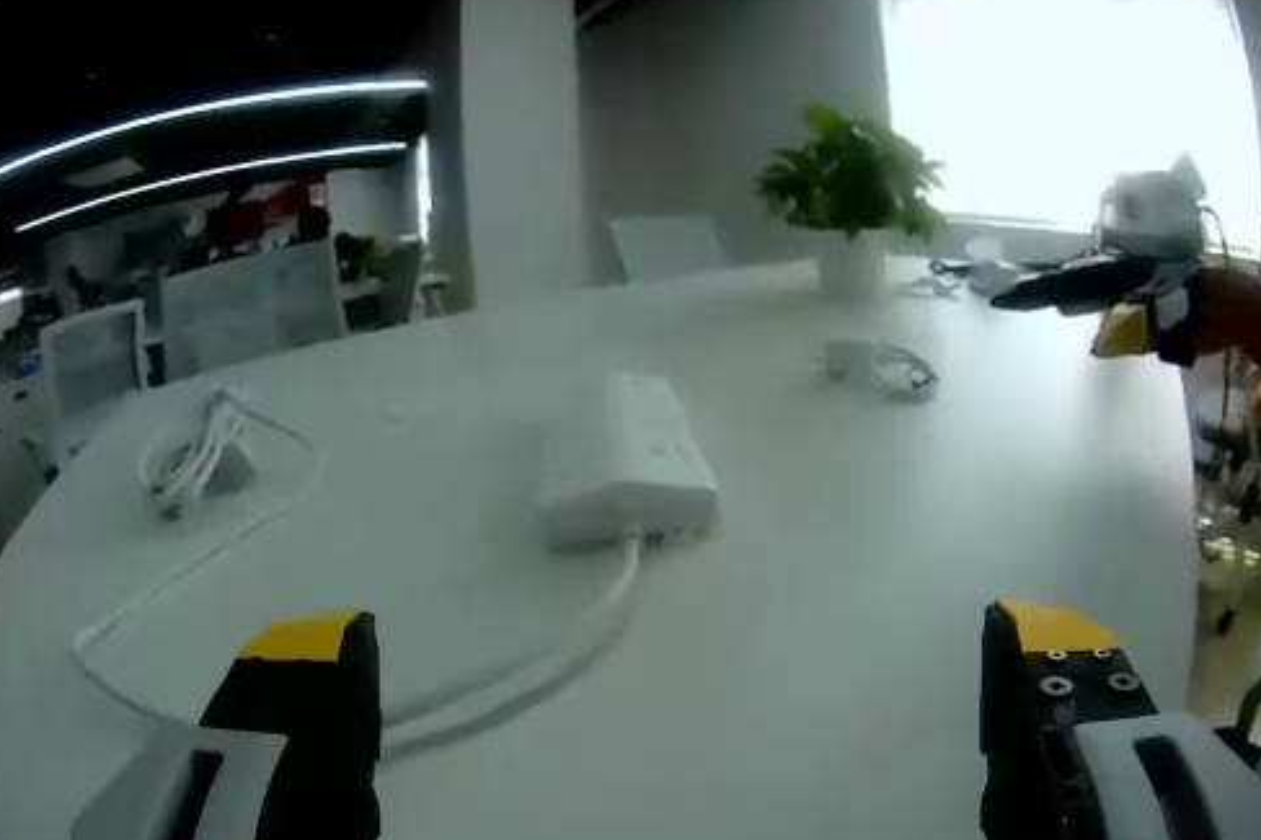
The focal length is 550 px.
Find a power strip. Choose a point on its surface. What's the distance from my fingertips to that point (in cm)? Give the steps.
Where the fingertips would meet: at (653, 563), depth ≈ 12.4 cm
Power strip: at (624, 461), depth ≈ 26.6 cm
Forward = object depth − fingertip depth = 26.6 − 12.4 = 14.2 cm
Right of the fingertips ≈ -1.7 cm
Down from the fingertips ≈ 0.3 cm
Distance = √(forward² + right² + down²) = √(14.2² + (-1.7)² + 0.3²) = 14.3 cm
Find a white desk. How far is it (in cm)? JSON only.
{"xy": [854, 593], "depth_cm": 18.8}
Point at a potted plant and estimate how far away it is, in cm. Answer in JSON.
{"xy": [854, 195], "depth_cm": 95.8}
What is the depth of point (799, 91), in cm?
263.3
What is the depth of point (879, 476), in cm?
27.6
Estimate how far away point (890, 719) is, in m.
0.127
